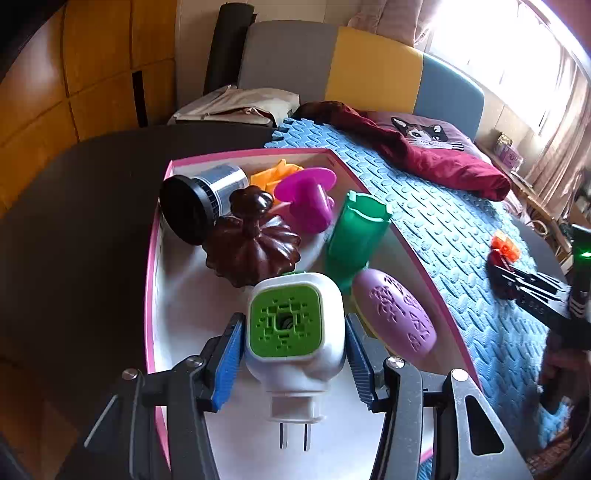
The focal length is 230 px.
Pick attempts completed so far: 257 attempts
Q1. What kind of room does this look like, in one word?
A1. Bedroom

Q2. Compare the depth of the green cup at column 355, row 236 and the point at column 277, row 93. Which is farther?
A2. point at column 277, row 93

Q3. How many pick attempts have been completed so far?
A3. So far, 257 pick attempts have been completed.

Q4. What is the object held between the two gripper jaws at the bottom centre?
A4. A white plug-in device

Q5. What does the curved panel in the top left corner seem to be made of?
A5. Varnished wood

